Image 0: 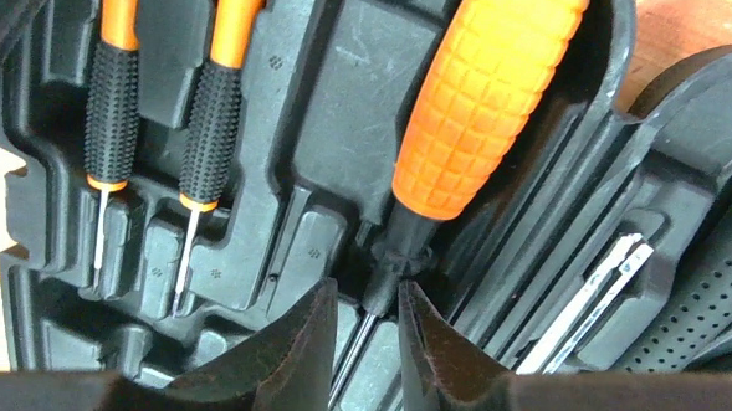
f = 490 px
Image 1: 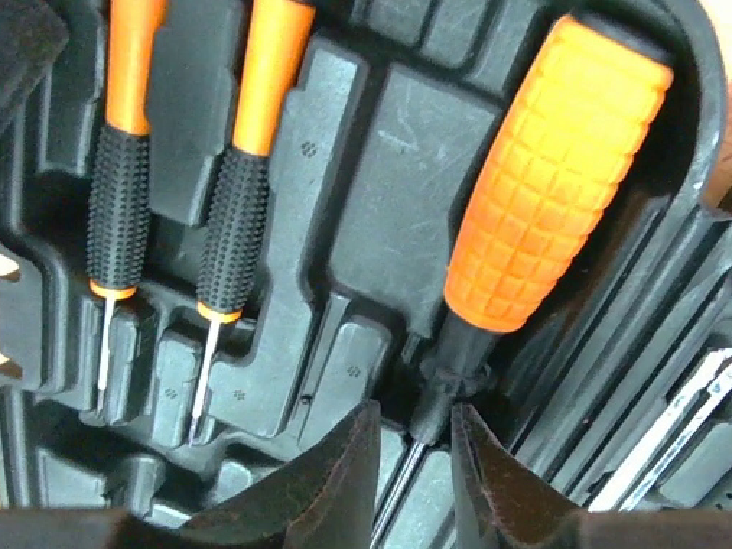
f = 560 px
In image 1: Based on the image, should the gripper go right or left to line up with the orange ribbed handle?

right

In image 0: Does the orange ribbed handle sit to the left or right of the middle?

right

